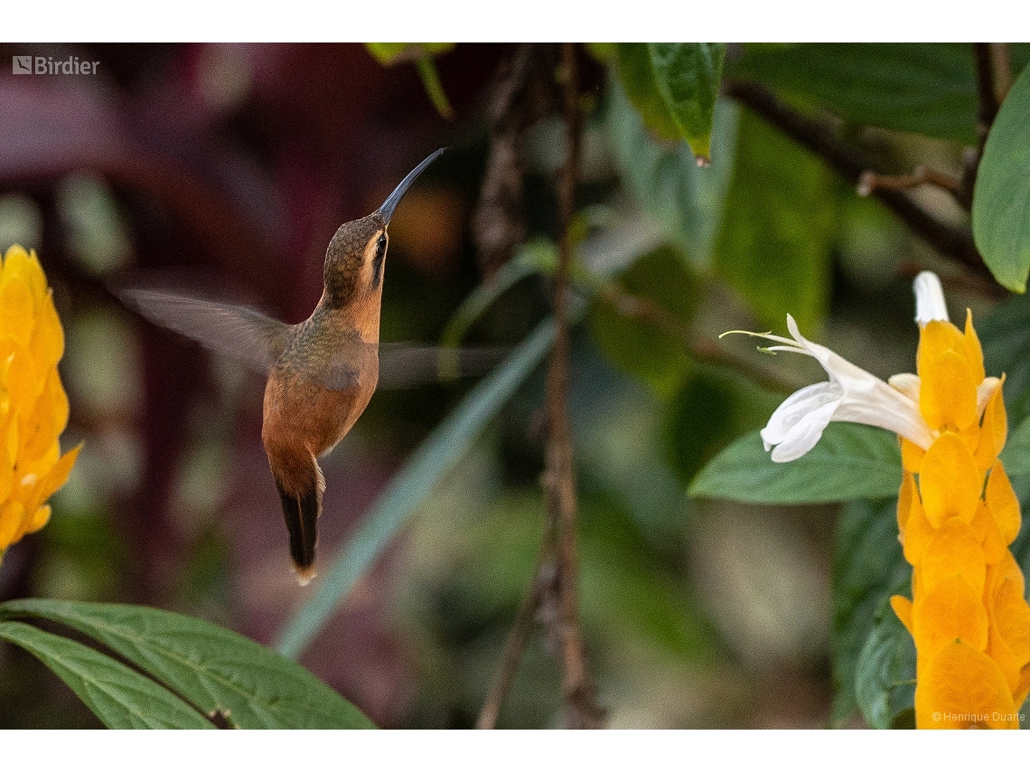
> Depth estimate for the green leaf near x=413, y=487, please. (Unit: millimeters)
It's 391 millimeters away.
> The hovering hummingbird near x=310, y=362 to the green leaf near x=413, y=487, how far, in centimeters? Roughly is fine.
Close to 9 centimeters.
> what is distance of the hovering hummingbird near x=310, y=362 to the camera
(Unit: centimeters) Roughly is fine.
31 centimeters from the camera.
